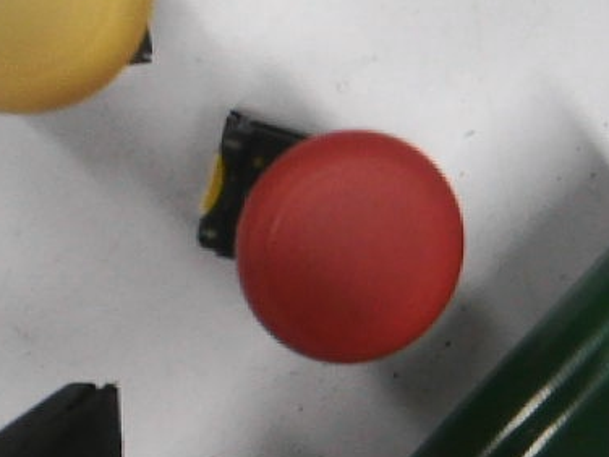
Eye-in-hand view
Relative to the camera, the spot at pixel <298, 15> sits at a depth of 19.3 centimeters.
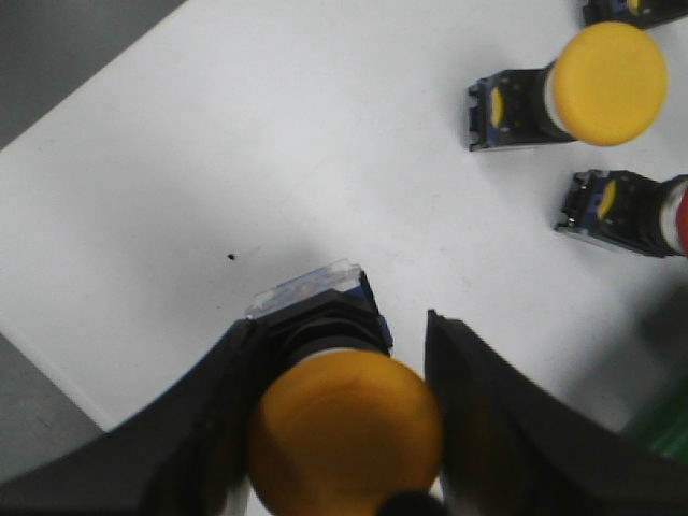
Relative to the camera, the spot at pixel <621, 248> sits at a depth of 23.2 centimeters.
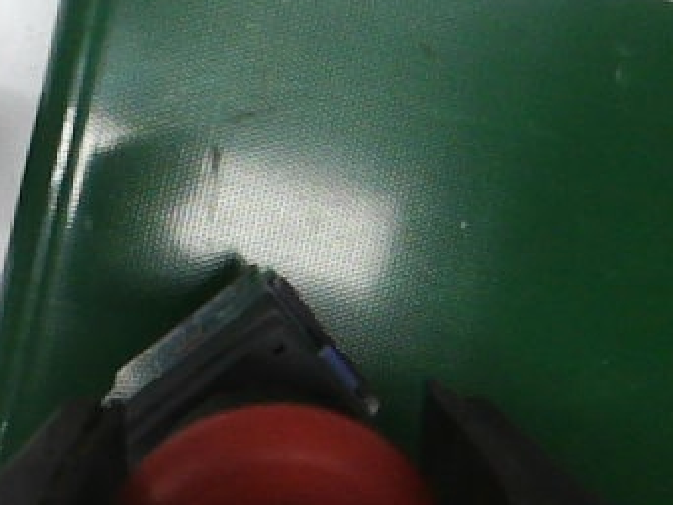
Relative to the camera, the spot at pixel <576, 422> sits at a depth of 20.5 centimeters.
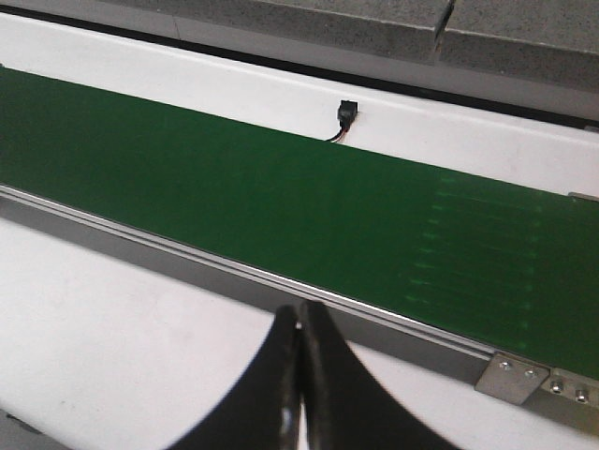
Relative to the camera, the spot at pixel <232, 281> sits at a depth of 38.3 centimeters.
